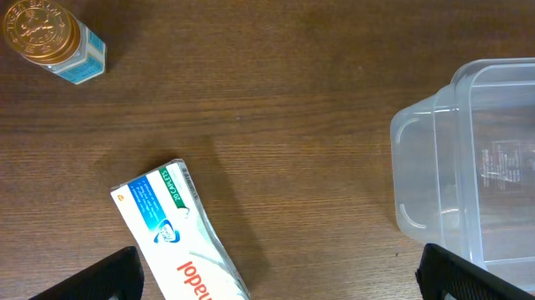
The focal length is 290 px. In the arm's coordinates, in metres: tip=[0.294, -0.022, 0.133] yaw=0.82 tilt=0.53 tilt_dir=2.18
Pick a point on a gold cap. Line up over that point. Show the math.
Gold cap: at (40, 26)
Going straight down, the gripper lands at: (261, 211)
Gap right in the image ≈ -0.138 m
Gap up in the image ≈ 0.119 m
Image right, in the arm's axes = (cos(yaw), sin(yaw)) = (cos(0.82), sin(0.82)) = (0.682, 0.731)
Image up, in the arm's axes = (-sin(yaw), cos(yaw)) = (-0.731, 0.682)
Move = gap right * image right + gap up * image up = -0.138 * (0.682, 0.731) + 0.119 * (-0.731, 0.682) = (-0.181, -0.020) m
Target = tip + move = (0.294, -0.022) + (-0.181, -0.020) = (0.113, -0.042) m
Distance to move = sqrt((-0.181)^2 + (-0.020)^2) = 0.182 m
Lined up before moving (within 0.02 m)? 0.182 >= 0.02, so no
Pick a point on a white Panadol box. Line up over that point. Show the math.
White Panadol box: at (205, 291)
Going straight down, the gripper lands at: (261, 211)
Gap right in the image ≈ -0.040 m
Gap up in the image ≈ -0.051 m
Image right, in the arm's axes = (cos(yaw), sin(yaw)) = (cos(0.82), sin(0.82)) = (0.682, 0.731)
Image up, in the arm's axes = (-sin(yaw), cos(yaw)) = (-0.731, 0.682)
Move = gap right * image right + gap up * image up = -0.040 * (0.682, 0.731) + (-0.051) * (-0.731, 0.682) = (0.010, -0.064) m
Target = tip + move = (0.294, -0.022) + (0.010, -0.064) = (0.304, -0.086) m
Distance to move = sqrt(0.010^2 + (-0.064)^2) = 0.065 m
Lined up before moving (within 0.02 m)? 0.065 >= 0.02, so no
